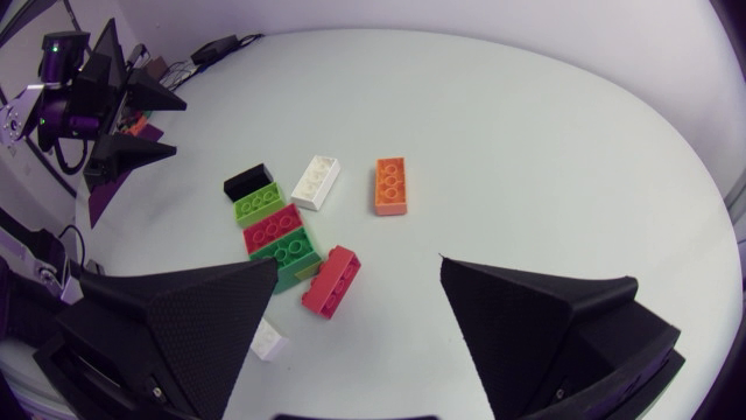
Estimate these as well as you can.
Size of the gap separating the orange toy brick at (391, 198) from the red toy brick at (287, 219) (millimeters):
73
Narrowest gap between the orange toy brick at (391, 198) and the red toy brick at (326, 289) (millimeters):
55
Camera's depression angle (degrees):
56
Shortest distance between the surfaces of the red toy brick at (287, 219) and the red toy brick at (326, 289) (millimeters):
45
